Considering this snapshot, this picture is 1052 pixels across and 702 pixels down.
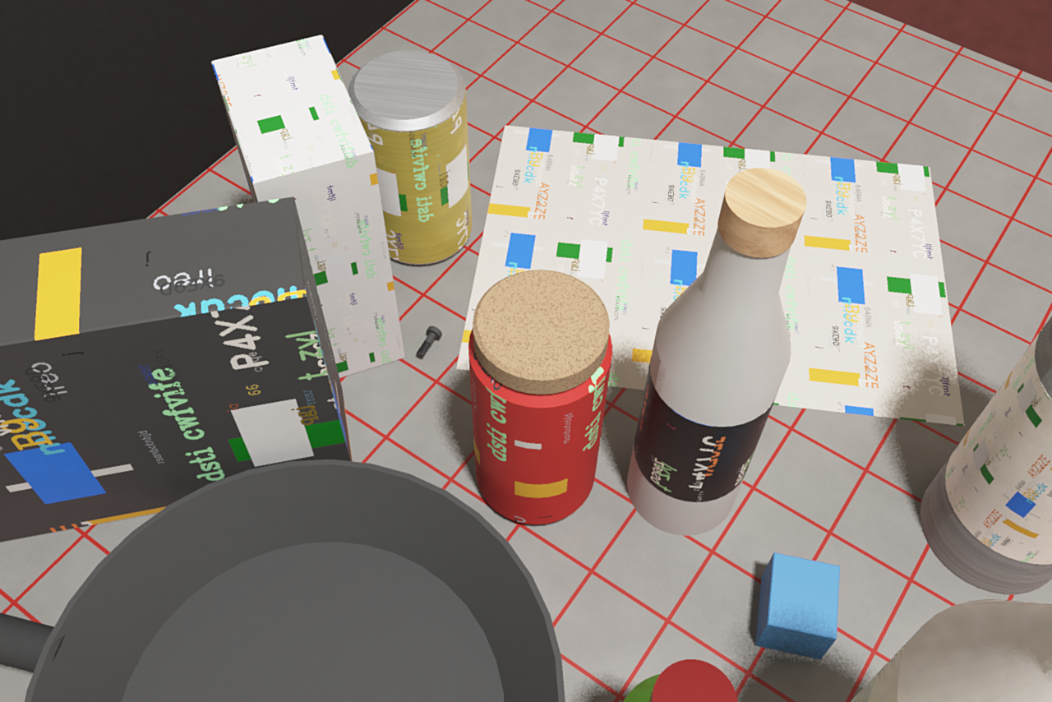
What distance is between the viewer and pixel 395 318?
582mm

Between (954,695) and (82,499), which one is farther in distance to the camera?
(82,499)

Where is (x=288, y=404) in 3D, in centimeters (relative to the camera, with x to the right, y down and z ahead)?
(-11.5, 2.6, 50.0)

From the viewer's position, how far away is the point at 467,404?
1.963 ft

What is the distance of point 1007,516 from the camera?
1.587 feet

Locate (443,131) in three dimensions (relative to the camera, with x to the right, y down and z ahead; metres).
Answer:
(-0.046, -0.121, 0.570)

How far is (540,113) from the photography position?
2.423ft

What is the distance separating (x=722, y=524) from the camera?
0.56 metres

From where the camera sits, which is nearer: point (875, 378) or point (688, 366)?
point (688, 366)

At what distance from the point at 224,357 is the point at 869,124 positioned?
0.50 m

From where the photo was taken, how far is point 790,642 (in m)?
0.51

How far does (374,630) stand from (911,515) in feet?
0.96

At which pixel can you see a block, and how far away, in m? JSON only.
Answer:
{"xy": [798, 606], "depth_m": 0.498}

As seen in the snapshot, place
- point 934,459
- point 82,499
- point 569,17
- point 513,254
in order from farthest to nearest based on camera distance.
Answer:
1. point 569,17
2. point 513,254
3. point 934,459
4. point 82,499

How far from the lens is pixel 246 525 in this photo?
0.53 m

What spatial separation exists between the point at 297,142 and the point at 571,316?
152mm

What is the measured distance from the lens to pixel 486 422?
48.3cm

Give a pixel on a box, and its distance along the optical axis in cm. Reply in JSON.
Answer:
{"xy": [326, 183], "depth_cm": 48.1}

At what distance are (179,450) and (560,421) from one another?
7.68 inches
